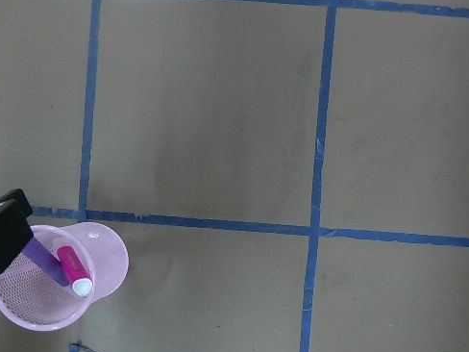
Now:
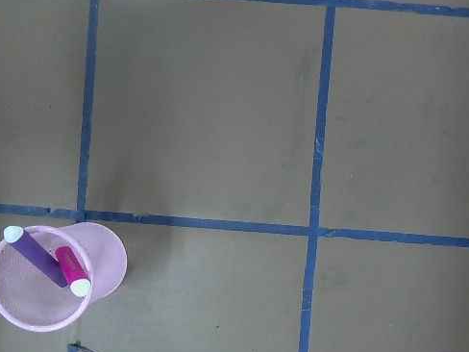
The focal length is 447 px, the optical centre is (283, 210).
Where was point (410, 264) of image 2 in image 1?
[411, 263]
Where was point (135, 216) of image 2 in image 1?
[136, 216]
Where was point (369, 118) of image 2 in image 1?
[370, 119]
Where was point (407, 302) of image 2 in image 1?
[408, 302]
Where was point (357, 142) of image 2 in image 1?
[358, 143]
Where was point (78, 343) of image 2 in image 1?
[79, 343]
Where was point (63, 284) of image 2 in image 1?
[65, 283]
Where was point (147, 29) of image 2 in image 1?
[149, 30]
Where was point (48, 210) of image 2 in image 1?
[50, 210]
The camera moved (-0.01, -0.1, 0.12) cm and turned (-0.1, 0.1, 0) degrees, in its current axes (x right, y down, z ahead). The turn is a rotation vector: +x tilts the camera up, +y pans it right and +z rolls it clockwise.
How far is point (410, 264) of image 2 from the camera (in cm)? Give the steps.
In image 1: (411, 263)
Lens distortion: small
Without the rotation = (411, 263) rotated by (0.1, -0.1, 0) degrees = (410, 262)
Disparity in y = 262 − 264 = -2 px, too small to triangulate
Depth by eye ≈ 47.8 cm
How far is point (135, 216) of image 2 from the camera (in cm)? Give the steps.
In image 1: (136, 216)
Lens distortion: small
Without the rotation = (136, 216) rotated by (0.1, -0.1, 0) degrees = (135, 215)
Disparity in y = 215 − 216 = -1 px, too small to triangulate
Depth by eye ≈ 47.3 cm
